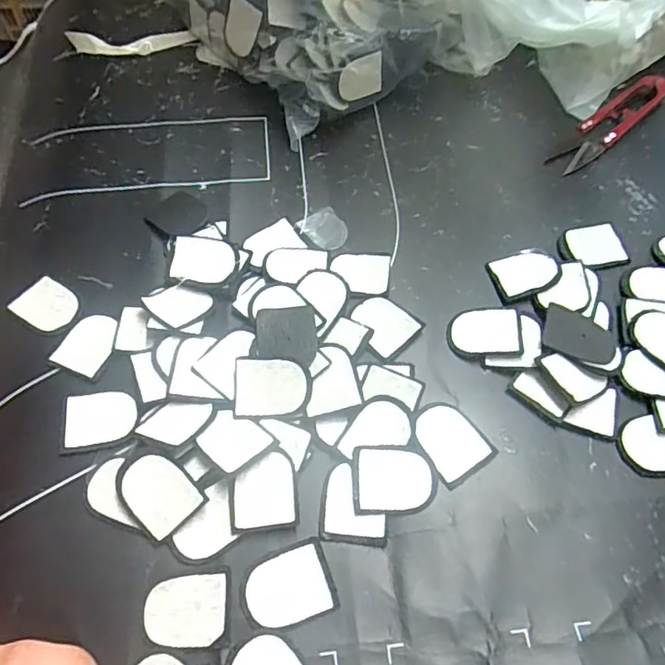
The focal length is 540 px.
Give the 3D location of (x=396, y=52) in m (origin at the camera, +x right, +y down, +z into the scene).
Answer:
(0.037, -0.164, 0.317)

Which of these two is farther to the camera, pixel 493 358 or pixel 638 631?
pixel 493 358

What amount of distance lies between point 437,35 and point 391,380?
0.738 ft

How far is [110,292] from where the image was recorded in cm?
27.1

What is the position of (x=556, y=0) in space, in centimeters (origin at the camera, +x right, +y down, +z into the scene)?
(8.8, -13.0, 21.2)

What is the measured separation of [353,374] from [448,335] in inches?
2.05

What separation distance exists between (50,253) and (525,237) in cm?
25.3

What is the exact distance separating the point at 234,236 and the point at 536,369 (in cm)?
16.0

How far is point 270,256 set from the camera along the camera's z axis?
27.4 cm

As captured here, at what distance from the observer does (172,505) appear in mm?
213

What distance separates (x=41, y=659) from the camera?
0.163 m

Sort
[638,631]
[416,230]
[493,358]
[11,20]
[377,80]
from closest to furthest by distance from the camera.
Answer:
[638,631]
[493,358]
[416,230]
[377,80]
[11,20]

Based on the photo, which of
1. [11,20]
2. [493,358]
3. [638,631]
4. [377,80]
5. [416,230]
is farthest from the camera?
[11,20]

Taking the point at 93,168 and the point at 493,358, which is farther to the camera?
the point at 93,168

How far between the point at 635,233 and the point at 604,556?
0.171 metres

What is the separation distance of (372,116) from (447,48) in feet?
0.237

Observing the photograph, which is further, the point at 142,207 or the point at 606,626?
the point at 142,207

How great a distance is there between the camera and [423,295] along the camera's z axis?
0.892 ft

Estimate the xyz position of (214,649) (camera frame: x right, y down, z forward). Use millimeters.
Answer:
(-43, 115, 197)

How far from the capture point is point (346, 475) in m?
0.227

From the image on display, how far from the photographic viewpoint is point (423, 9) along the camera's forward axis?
0.317 meters

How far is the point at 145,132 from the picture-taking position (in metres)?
0.325

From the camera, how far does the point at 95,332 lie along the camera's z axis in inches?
10.38
